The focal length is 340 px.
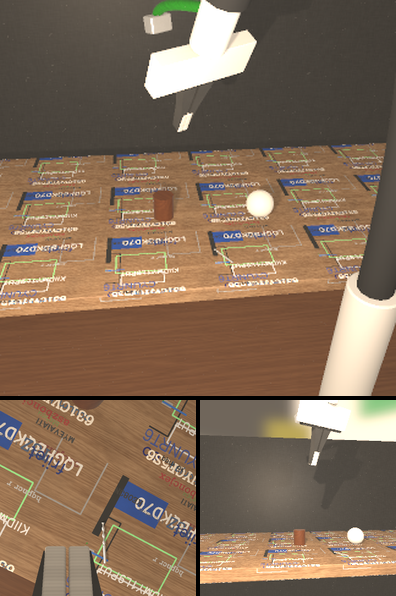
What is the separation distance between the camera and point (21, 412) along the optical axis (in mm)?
372

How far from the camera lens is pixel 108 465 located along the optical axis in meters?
0.394

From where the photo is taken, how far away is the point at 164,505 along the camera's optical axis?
409 mm

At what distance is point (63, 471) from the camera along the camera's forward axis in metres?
0.385

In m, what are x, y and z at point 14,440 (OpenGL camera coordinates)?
(-0.094, 0.065, -0.374)

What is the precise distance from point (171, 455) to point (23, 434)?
17.5 centimetres

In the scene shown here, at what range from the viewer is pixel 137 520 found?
404mm

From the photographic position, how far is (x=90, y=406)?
0.368m

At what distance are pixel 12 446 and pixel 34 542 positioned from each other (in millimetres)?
113

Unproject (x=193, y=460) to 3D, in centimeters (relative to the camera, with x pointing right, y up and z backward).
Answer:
(11.4, 4.5, -41.1)

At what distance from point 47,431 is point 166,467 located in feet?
0.481

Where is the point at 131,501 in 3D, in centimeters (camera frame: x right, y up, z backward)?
(3.9, -0.4, -40.2)

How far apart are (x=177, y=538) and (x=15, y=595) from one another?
0.708 m

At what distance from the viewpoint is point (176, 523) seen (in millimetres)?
413

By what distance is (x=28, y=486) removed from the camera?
38.0 centimetres

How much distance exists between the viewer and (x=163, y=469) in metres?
0.405
